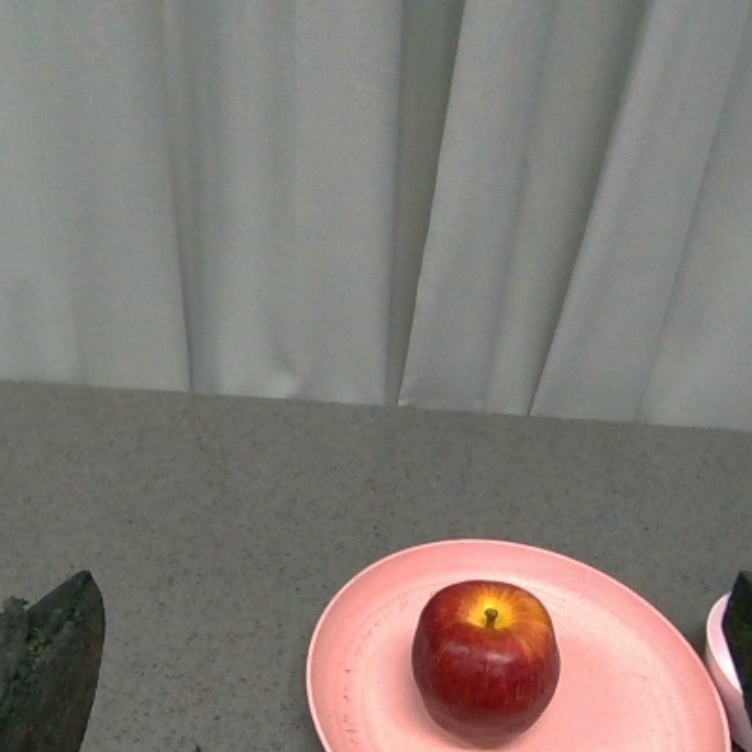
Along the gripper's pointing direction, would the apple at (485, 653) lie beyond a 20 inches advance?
No
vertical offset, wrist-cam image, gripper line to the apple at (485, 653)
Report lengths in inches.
down by 8
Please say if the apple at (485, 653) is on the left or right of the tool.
right
